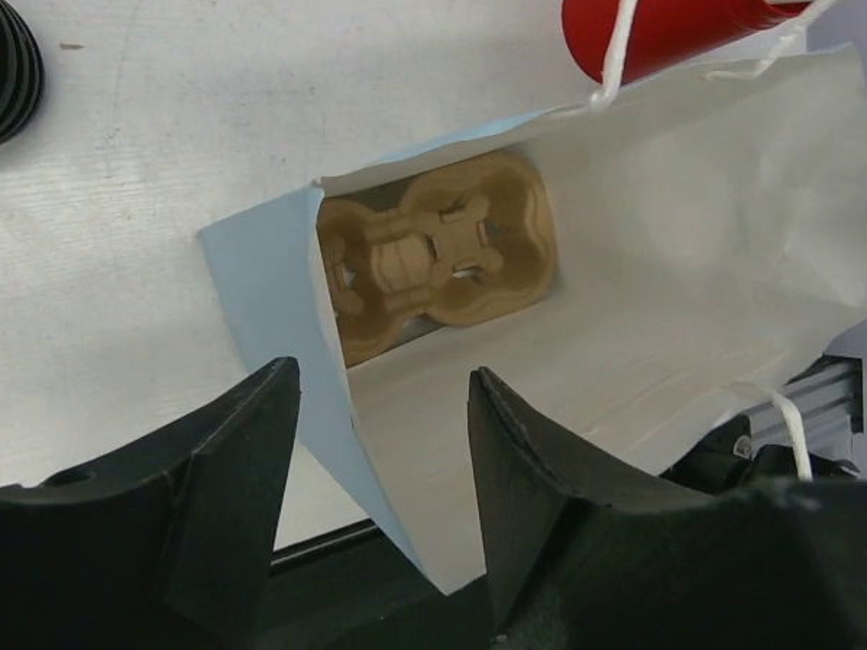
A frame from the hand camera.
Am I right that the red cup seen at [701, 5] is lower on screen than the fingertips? No
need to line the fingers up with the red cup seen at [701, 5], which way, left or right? Right
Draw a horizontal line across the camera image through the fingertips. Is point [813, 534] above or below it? Below
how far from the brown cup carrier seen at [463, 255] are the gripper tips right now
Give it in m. 0.245 meters
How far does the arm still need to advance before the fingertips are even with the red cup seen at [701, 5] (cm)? 31.9 centimeters
